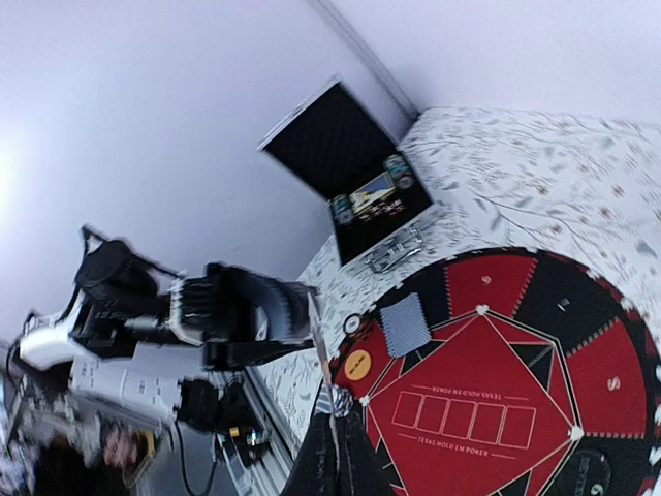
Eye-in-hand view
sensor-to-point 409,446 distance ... 38.6cm
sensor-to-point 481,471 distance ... 30.9cm
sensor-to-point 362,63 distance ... 73.8cm
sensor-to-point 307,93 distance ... 70.5cm
